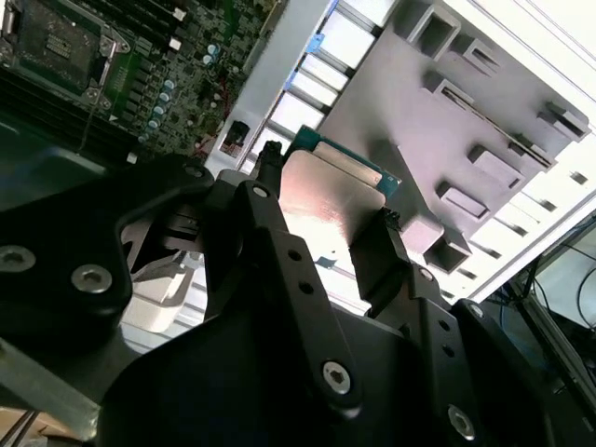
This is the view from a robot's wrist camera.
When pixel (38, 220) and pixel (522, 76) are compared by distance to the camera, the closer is pixel (38, 220).
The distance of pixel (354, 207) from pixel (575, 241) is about 149.0 centimeters.
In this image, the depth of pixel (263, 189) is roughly 11.2 centimeters.
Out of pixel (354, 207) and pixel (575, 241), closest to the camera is pixel (354, 207).
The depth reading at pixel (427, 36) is 29.7 centimeters.
